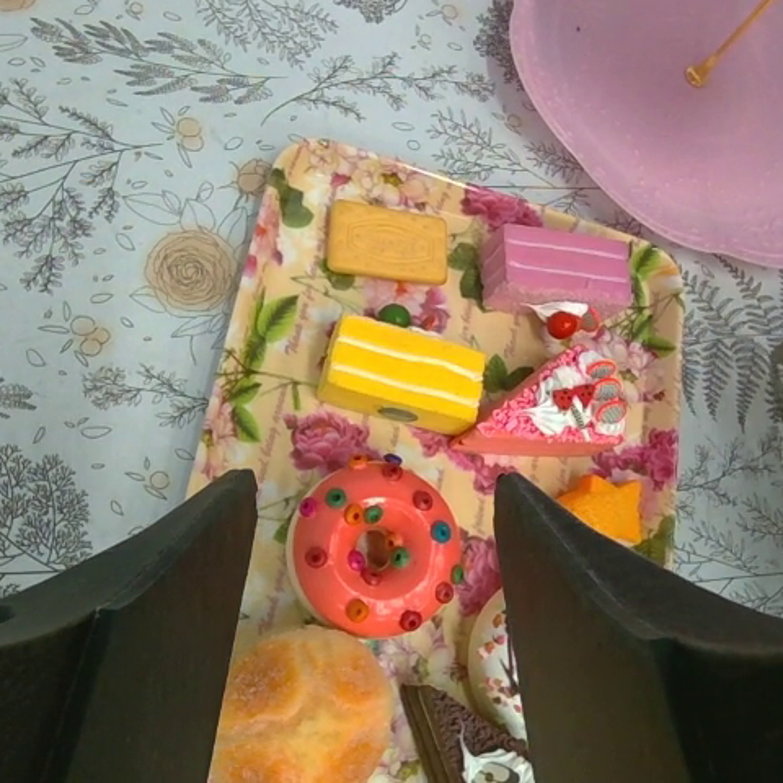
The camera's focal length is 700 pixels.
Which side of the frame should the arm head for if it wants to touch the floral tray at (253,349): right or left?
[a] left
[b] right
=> a
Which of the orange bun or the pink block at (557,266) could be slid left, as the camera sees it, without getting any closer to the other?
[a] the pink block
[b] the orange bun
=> b
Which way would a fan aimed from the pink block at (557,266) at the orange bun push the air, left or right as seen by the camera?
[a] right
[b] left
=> b
